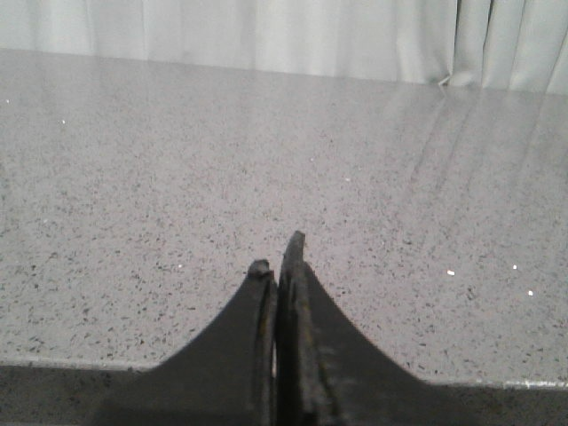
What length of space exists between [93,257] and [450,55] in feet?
2.263

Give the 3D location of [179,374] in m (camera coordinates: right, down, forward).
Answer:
(-0.015, 0.027, 0.065)

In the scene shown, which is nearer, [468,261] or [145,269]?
[145,269]

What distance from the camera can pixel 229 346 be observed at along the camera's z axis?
0.244 feet

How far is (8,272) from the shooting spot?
0.231 metres

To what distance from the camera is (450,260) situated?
27.4cm

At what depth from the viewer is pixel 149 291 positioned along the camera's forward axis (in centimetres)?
22.6

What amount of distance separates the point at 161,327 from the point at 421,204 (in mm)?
220

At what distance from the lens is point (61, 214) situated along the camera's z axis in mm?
287

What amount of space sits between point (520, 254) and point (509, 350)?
0.097 metres

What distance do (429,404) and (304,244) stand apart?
0.708ft

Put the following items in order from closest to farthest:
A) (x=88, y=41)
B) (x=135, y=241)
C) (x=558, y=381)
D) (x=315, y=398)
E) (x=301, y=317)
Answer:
(x=315, y=398)
(x=301, y=317)
(x=558, y=381)
(x=135, y=241)
(x=88, y=41)

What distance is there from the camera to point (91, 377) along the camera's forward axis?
7.22 inches

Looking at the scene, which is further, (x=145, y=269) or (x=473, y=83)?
(x=473, y=83)

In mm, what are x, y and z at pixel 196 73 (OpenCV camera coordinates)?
(-140, -191, 695)

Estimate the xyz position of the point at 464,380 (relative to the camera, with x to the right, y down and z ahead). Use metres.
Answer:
(0.078, 0.082, 0.191)

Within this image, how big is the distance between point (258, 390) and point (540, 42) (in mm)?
856

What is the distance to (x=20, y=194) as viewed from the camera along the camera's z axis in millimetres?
306

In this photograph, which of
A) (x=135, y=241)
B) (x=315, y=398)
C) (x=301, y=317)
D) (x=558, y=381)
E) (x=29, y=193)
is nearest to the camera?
(x=315, y=398)

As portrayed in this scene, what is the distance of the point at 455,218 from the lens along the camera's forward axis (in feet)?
1.065

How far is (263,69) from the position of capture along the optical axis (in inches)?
30.09

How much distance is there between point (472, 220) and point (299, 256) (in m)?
0.244

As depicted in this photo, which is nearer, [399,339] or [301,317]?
[301,317]
